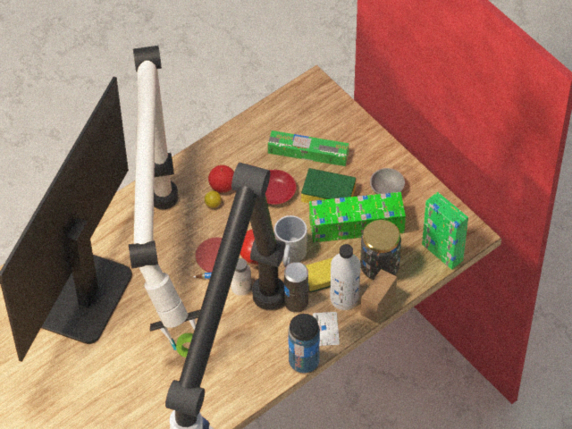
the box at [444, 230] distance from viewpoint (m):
4.23
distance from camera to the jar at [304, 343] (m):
4.06
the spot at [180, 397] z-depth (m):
3.69
